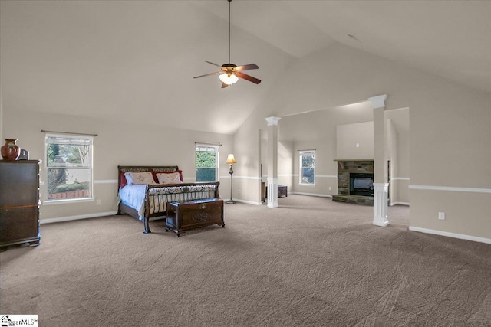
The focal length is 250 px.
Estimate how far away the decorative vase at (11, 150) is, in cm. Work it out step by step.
Edges: (10, 138), (10, 160)
Real span: about 32.6 cm
Span in the image = 160 - 138 = 22 px
Distance = focal length * real span / span in the image = 250 * 32.6 / 22 = 370.5 cm
